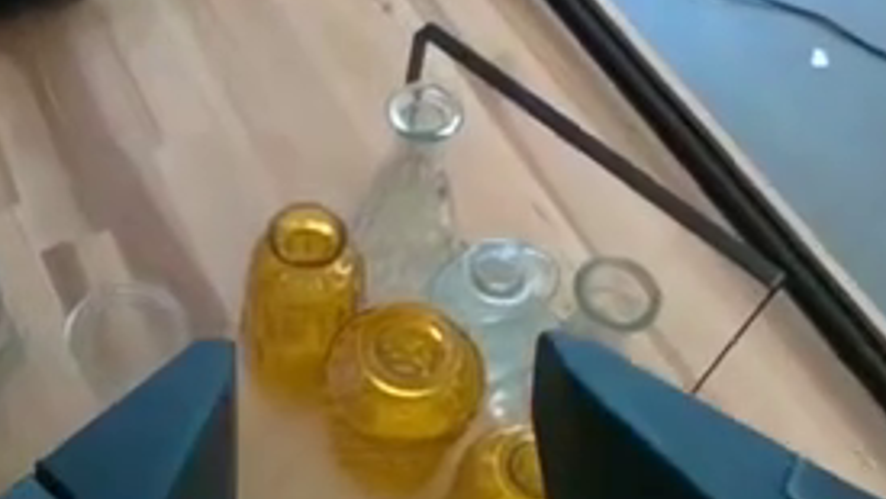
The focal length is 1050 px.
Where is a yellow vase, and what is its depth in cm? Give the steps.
Position in the image: (304, 297)
Edge pixels: (247, 286), (357, 313)
Size in pixels = sqrt((357 - 247)^2 + (313 - 286)^2) = 113 px
Physical size ≈ 5.3 cm
Distance from the camera = focal length * physical size / size in pixels = 1050 * 5.3 / 113 = 49.2 cm
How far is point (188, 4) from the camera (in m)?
0.78
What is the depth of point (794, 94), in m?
1.90
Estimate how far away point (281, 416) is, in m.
0.54
